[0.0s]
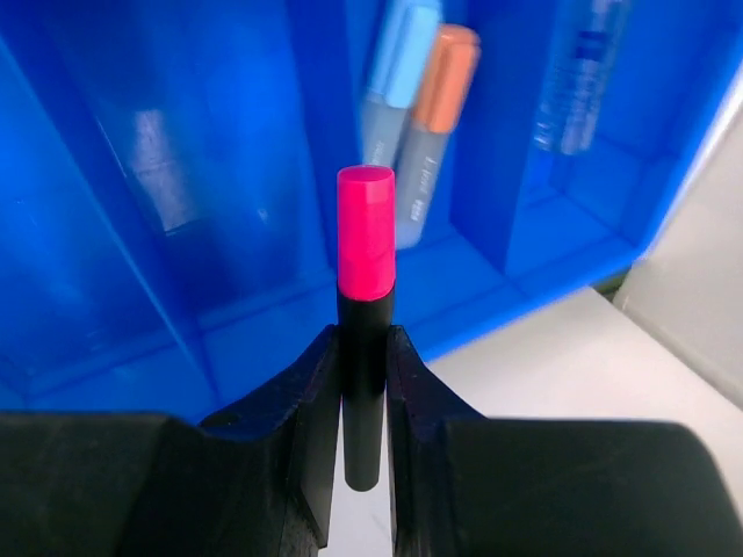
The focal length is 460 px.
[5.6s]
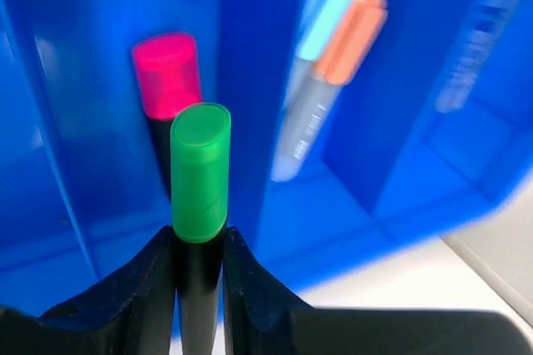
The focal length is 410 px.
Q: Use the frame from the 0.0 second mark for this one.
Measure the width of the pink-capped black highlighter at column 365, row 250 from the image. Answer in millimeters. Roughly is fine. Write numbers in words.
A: fifteen millimetres
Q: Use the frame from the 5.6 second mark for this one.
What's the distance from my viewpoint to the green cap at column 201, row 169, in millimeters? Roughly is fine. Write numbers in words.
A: one hundred five millimetres
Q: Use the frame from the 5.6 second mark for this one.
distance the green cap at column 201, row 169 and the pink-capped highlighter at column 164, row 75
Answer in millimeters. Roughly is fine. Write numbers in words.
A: eighty millimetres
